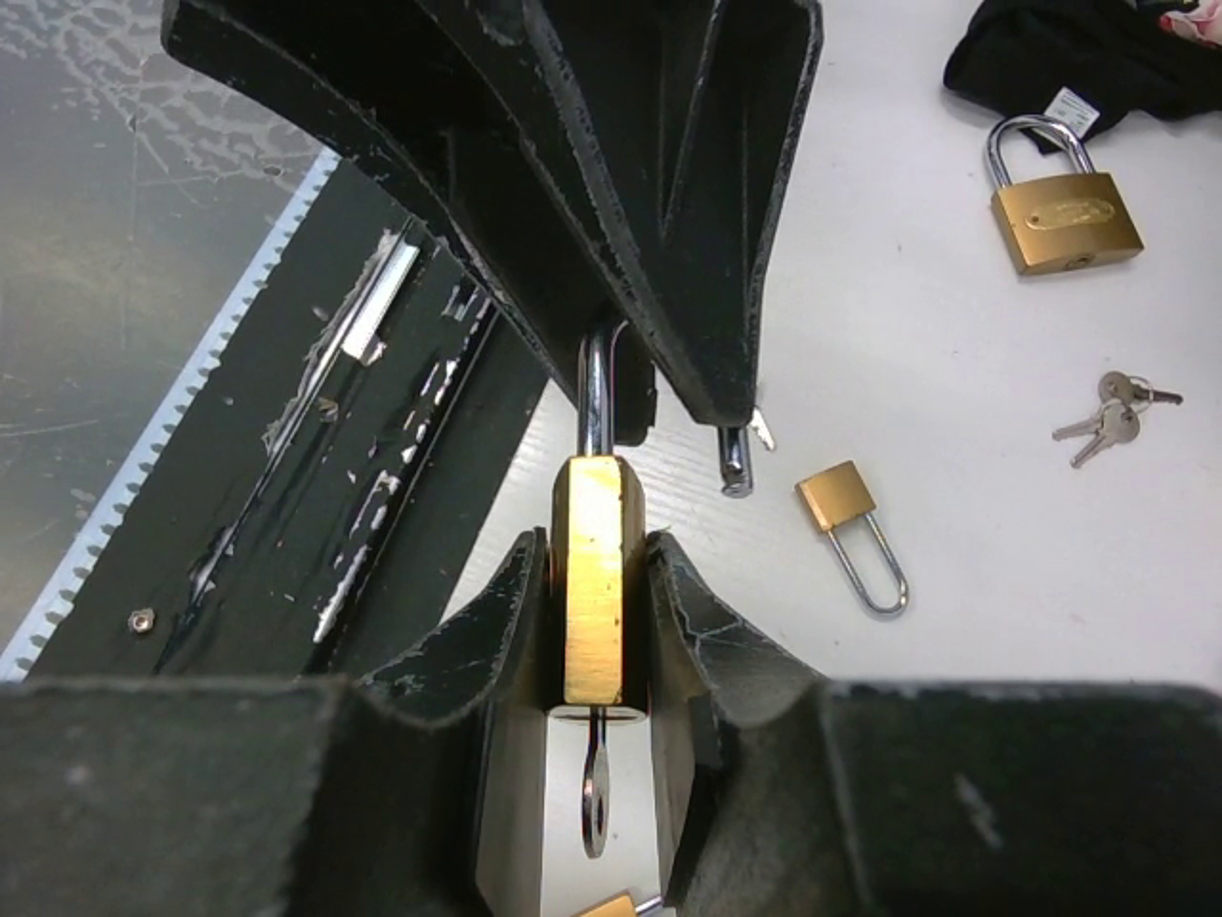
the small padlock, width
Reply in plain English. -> The small padlock measures 6.5 cm across.
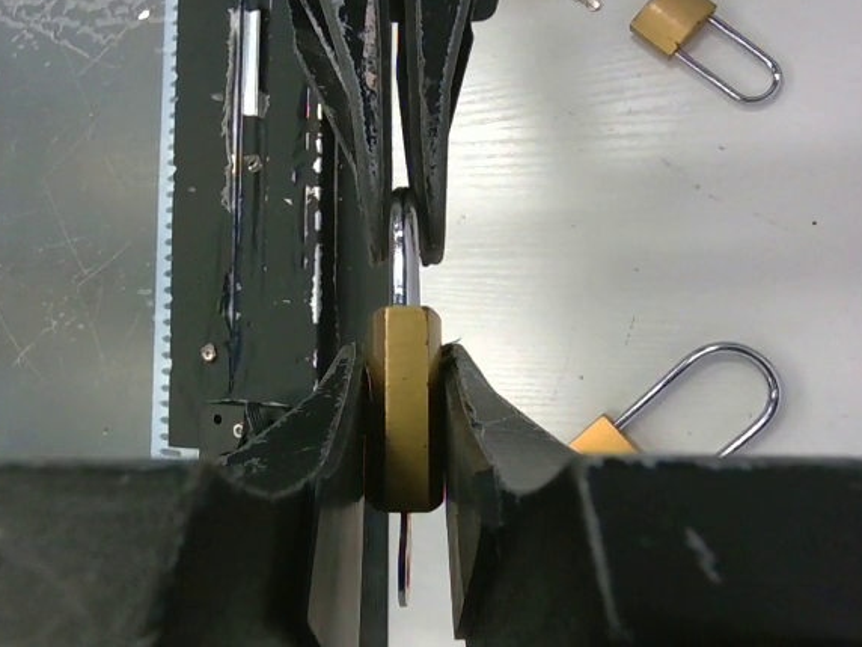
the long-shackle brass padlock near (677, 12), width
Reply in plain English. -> The long-shackle brass padlock near (677, 12) measures 2.5 cm across.
